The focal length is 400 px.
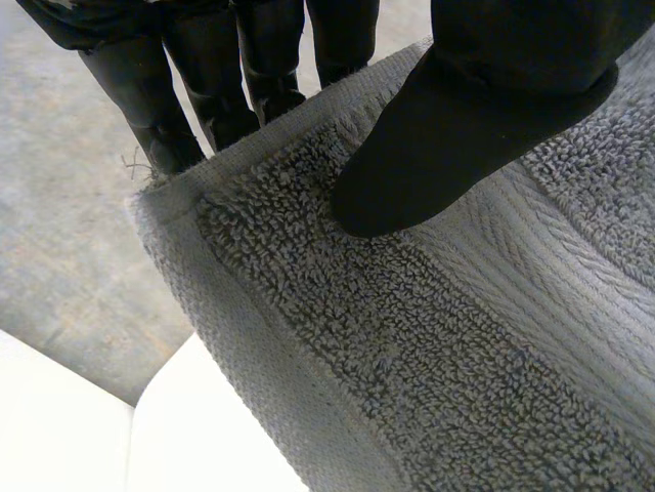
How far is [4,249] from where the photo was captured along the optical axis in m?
0.484

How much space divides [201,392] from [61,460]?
0.138 metres

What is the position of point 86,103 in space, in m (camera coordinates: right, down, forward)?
(-0.294, -0.178, 0.484)

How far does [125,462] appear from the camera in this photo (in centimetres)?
44.5

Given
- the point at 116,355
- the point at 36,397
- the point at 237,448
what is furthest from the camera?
the point at 116,355

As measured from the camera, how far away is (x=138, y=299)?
0.552m

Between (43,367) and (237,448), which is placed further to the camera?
(43,367)

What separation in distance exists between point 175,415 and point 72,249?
0.827 ft

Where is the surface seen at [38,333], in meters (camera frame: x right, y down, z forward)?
(-0.376, 0.109, 0.515)

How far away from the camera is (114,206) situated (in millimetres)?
518

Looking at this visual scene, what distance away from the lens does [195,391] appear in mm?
448

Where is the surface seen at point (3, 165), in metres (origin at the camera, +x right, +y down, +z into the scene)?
(-0.381, -0.098, 0.466)

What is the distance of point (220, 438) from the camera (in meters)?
0.350

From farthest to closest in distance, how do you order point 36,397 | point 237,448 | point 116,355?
point 116,355 > point 36,397 > point 237,448

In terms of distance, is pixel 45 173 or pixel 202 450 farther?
pixel 45 173

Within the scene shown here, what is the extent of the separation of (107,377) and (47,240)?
20.4 cm

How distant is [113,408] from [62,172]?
30.8 cm

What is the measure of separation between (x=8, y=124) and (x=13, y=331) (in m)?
0.254

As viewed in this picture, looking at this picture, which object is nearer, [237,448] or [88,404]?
[237,448]

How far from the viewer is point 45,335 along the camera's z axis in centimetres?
51.9

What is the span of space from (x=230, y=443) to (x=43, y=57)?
1.551 ft

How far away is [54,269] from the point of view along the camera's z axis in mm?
508

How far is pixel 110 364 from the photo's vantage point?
0.555 meters
